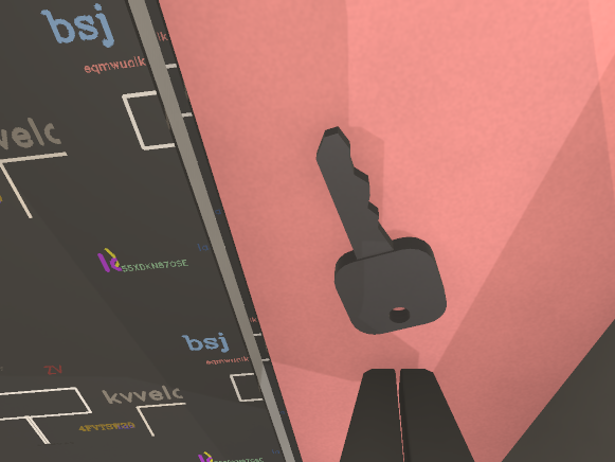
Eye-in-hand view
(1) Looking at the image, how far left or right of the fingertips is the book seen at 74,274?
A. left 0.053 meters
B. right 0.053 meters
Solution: A. left 0.053 meters
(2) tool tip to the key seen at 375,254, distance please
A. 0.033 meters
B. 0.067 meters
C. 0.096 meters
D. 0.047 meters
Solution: A. 0.033 meters
